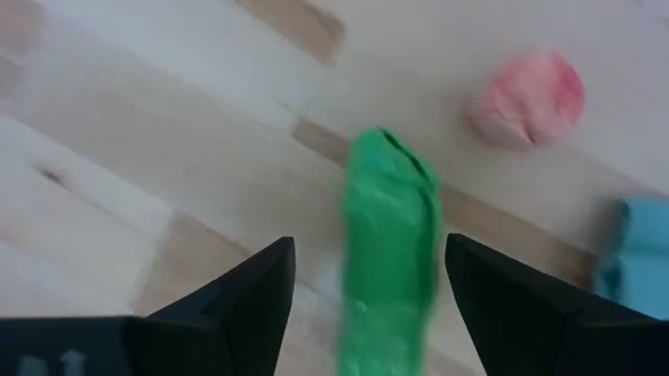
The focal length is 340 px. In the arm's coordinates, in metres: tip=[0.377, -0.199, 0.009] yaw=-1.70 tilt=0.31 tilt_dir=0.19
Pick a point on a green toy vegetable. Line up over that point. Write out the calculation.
Green toy vegetable: pixel (389, 246)
Spot straight below the gripper: (368, 250)
Offset right in the picture ≈ 0.006 m
Offset up in the picture ≈ 0.005 m
Picture right, in the arm's axes = (cos(yaw), sin(yaw)) = (cos(-1.70), sin(-1.70)) = (-0.129, -0.992)
Picture up, in the arm's axes = (-sin(yaw), cos(yaw)) = (0.992, -0.129)
Move = offset right * picture right + offset up * picture up = 0.006 * (-0.129, -0.992) + 0.005 * (0.992, -0.129) = (0.004, -0.007) m
New position = tip + move = (0.377, -0.199) + (0.004, -0.007) = (0.381, -0.206) m
Distance to move = sqrt(0.004^2 + (-0.007)^2) = 0.008 m
Already lined up (within 0.02 m)? 0.008 < 0.02, so yes
